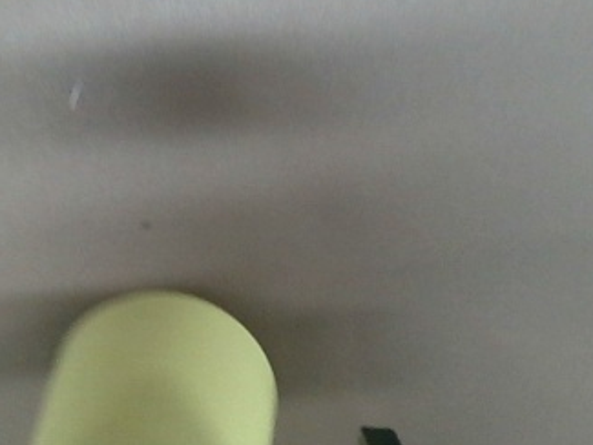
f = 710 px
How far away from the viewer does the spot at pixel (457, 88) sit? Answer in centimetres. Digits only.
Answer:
23.2
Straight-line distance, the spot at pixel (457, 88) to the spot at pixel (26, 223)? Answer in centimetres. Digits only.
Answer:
14.7
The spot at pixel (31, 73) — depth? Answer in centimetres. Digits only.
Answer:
21.6
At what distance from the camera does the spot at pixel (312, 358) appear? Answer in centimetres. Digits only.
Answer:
24.8
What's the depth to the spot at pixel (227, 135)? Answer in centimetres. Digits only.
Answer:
22.7
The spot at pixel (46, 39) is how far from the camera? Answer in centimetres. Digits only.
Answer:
21.4
